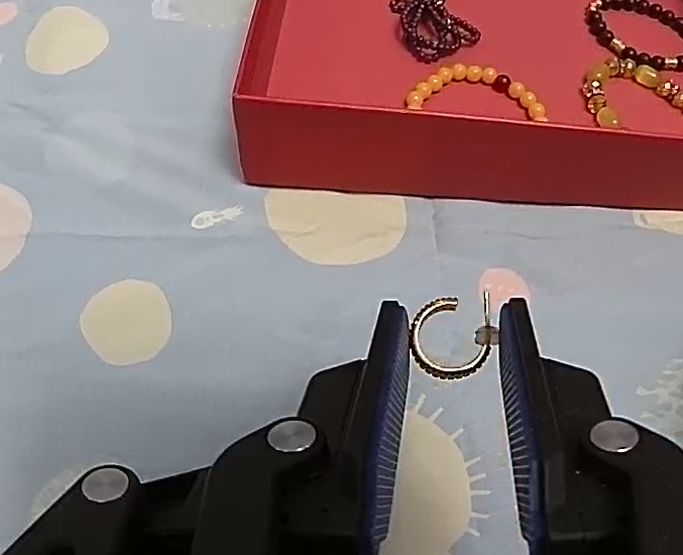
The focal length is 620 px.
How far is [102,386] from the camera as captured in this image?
0.21 metres

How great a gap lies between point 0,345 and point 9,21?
181 mm

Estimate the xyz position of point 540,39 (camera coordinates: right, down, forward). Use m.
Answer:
(0.099, -0.119, 0.286)

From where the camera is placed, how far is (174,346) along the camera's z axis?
21.4cm

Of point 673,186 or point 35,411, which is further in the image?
point 673,186

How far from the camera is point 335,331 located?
21.8 cm

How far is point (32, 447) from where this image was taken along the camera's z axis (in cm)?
19.5

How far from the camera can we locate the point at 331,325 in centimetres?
21.9

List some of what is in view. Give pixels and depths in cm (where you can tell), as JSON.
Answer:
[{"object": "gold hoop earring", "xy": [439, 343]}, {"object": "red tray", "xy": [509, 174], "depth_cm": 22.3}]

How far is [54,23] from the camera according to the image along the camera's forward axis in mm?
281

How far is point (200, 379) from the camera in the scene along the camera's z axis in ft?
0.69

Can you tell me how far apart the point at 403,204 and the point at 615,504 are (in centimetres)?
18.1

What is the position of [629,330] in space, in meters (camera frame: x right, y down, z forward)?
(0.108, 0.023, 0.219)

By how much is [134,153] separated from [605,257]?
0.648 feet

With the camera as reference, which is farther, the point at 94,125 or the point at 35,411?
the point at 94,125

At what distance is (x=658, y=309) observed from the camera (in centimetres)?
22.2

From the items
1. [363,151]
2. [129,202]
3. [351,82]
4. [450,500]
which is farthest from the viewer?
[351,82]
